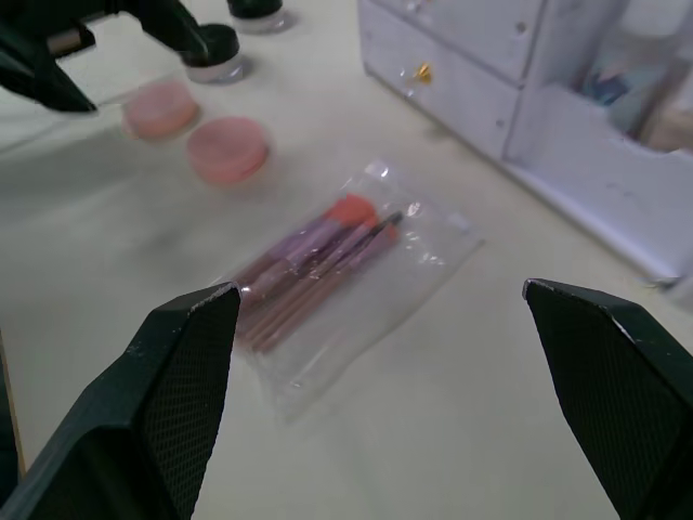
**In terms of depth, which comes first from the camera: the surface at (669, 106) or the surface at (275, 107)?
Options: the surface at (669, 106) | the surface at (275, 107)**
the surface at (669, 106)

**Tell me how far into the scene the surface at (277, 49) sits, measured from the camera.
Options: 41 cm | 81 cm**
41 cm

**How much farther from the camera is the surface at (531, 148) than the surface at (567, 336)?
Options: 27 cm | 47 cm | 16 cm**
16 cm

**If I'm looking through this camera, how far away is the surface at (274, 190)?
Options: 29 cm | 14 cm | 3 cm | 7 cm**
29 cm

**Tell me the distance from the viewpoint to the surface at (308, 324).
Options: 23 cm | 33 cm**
23 cm

